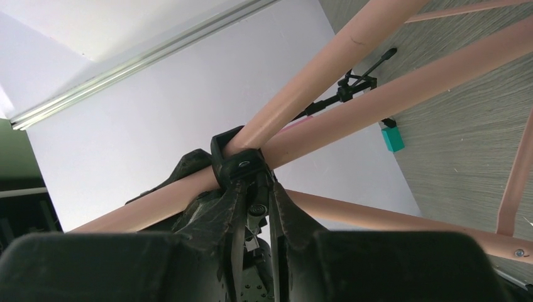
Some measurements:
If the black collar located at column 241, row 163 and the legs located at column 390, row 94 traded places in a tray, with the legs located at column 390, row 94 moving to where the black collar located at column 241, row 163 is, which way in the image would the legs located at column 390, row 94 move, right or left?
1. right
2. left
2

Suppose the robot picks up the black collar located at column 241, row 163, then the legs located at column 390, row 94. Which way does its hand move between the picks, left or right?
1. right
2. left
1

